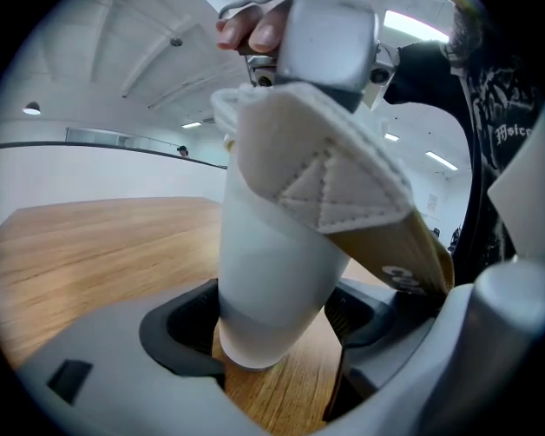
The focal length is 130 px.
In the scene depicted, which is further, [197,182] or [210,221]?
[197,182]

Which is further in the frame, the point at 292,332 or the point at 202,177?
the point at 202,177

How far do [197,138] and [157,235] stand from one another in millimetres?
5969

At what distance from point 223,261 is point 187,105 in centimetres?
626.2

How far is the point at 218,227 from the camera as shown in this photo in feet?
1.348

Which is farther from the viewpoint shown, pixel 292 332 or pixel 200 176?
pixel 200 176

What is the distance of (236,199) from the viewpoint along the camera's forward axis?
0.213 ft

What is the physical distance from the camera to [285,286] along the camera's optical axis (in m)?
0.065

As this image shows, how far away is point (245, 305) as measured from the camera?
75 millimetres

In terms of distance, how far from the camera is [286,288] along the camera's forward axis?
0.216ft

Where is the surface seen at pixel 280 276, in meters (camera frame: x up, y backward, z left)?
(-0.030, -0.064, -0.004)

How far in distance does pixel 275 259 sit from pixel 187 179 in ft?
3.022

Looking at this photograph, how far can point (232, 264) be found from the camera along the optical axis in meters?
0.073

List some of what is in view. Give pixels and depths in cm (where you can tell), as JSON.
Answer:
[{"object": "wooden table", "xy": [99, 248]}, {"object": "white travel cup", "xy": [272, 283], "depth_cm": 6.6}]

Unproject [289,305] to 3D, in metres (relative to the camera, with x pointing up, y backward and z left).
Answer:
(-0.052, -0.070, -0.010)

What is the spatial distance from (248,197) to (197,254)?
24.8 centimetres

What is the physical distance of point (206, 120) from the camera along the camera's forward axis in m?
4.010

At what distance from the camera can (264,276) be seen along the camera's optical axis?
0.066 m
